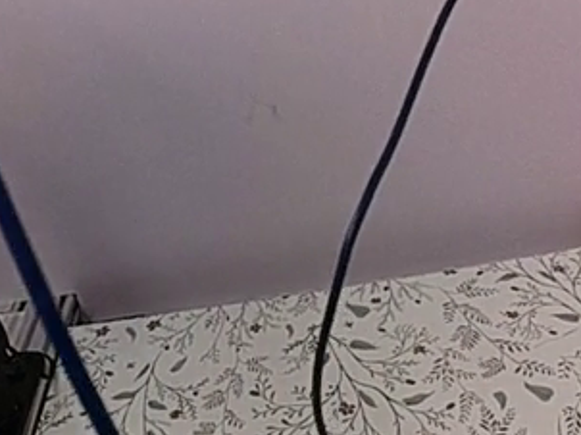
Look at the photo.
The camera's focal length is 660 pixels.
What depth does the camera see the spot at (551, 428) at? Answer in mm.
~528 mm
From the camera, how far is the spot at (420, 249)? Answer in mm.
~822 mm
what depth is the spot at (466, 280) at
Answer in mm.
~739 mm
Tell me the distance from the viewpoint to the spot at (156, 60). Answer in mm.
~692 mm
